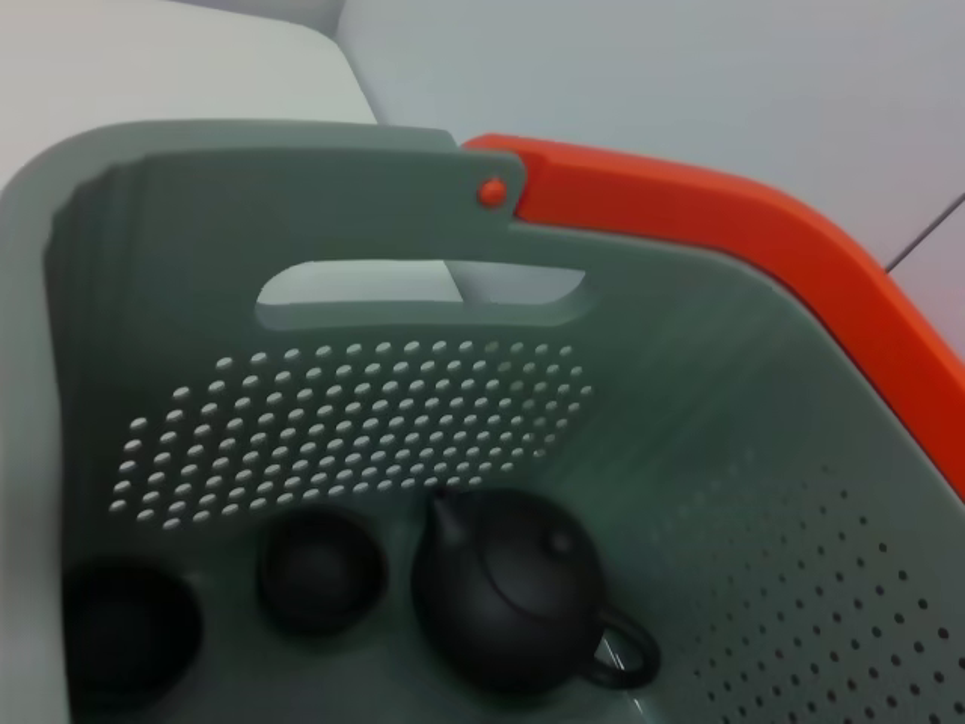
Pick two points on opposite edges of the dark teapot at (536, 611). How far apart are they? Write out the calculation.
Physical size ≈ 7.4 cm
Edges: (536, 496), (536, 693)
Size in the image = 693 − 496 = 197 px
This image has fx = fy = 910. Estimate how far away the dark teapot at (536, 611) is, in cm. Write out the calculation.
Distance from the camera = focal length × physical size ÷ size in the image = 910 × 7.4 ÷ 197 = 34.2 cm
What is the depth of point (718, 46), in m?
0.376
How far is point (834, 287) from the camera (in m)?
0.309
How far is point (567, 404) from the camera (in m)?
0.362
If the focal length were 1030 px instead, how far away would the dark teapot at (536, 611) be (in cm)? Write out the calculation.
Distance from the camera = focal length × physical size ÷ size in the image = 1030 × 7.4 ÷ 197 = 38.7 cm
